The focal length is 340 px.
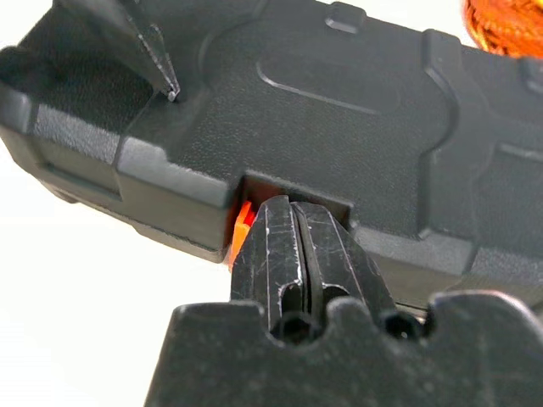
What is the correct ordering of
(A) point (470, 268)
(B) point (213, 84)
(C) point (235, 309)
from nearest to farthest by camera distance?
(C) point (235, 309) → (A) point (470, 268) → (B) point (213, 84)

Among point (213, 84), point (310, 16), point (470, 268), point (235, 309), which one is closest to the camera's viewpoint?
point (235, 309)

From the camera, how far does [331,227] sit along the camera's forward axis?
0.271ft

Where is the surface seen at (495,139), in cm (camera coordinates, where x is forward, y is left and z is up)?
(12.9, -8.8, 2.4)

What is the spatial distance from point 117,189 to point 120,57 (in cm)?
4.6

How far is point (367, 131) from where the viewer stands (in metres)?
0.122

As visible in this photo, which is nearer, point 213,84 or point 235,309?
point 235,309

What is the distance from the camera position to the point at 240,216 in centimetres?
11.0

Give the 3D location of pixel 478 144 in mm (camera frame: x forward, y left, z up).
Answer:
(126, -79, 22)

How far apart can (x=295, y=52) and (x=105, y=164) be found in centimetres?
8.9

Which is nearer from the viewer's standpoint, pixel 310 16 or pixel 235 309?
pixel 235 309

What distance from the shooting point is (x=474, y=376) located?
0.125ft

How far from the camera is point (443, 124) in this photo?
130 mm

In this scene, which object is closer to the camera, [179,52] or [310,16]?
[179,52]

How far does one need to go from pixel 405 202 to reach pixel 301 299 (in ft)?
0.209

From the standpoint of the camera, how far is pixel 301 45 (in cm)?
14.5

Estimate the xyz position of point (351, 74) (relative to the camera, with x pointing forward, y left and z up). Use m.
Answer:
(0.139, -0.035, 0.053)

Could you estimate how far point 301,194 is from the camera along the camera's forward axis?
0.105m

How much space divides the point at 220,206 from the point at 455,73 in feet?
0.399

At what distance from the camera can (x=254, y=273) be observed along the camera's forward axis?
0.065m

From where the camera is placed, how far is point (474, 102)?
139 mm

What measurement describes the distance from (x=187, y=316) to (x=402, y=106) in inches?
4.73

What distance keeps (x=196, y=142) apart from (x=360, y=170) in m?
0.055
